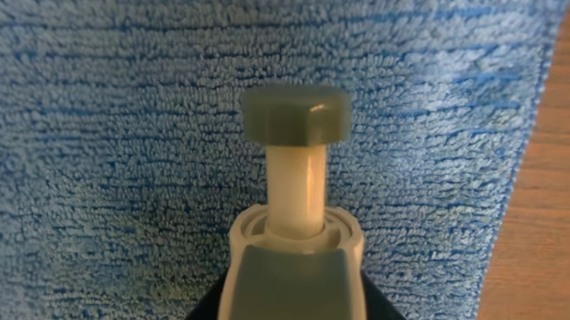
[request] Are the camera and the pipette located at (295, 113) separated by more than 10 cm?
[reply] No
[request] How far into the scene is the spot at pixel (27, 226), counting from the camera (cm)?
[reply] It's roughly 9.1 cm from the lens.
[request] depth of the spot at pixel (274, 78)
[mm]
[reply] Somewhere near 78 mm.
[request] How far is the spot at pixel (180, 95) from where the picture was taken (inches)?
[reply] 3.1 in.
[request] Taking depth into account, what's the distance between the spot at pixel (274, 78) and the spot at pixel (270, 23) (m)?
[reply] Looks like 0.013 m.
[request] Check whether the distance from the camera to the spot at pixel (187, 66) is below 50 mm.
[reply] No
